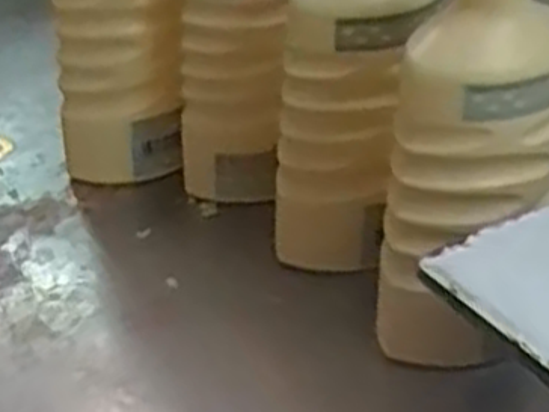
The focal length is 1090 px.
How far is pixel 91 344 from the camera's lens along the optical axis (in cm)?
60.0

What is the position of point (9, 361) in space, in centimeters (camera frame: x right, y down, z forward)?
(-14.3, 8.4, 58.4)

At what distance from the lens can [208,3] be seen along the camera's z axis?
65.2cm

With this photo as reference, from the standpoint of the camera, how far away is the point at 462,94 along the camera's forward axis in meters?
0.506

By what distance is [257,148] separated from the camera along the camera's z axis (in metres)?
0.689

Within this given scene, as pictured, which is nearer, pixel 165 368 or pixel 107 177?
pixel 165 368

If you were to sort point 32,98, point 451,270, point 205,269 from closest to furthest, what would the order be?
point 451,270 < point 205,269 < point 32,98

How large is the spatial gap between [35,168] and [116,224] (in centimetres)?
8.8

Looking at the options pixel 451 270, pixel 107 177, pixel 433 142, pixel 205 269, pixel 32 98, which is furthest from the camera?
pixel 32 98

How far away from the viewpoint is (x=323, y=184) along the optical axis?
2.040 feet

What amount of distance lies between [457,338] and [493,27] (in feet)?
0.553

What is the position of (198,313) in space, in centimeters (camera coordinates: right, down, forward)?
(-4.3, 6.0, 61.8)

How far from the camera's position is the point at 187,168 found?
722 mm

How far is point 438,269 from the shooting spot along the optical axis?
46.1 centimetres

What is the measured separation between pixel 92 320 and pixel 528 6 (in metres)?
0.289

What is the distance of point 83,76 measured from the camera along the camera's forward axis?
0.689 m

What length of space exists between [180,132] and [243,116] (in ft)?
0.192

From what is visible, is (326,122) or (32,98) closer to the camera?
(326,122)

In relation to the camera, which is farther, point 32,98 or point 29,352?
point 32,98

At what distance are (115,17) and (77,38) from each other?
0.090 feet

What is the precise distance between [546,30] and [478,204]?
8.7 cm

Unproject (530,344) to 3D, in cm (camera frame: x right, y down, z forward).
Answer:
(9.5, 5.2, 42.3)

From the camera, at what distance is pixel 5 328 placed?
1.994 feet
